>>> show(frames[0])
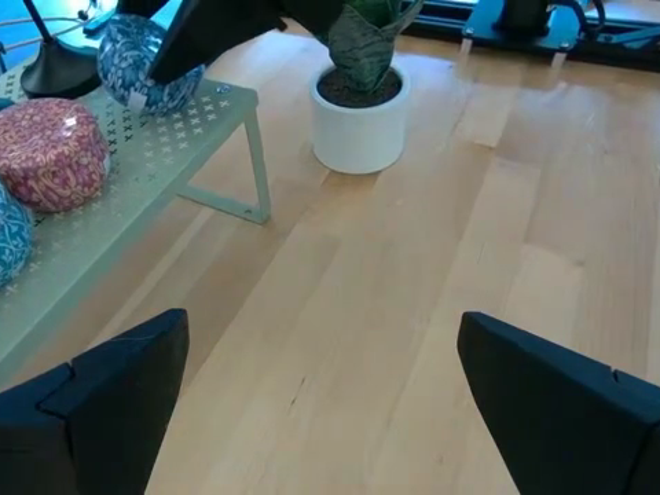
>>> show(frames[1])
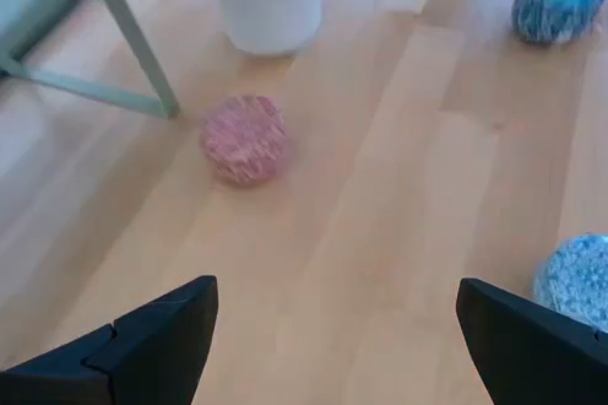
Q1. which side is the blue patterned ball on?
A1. right

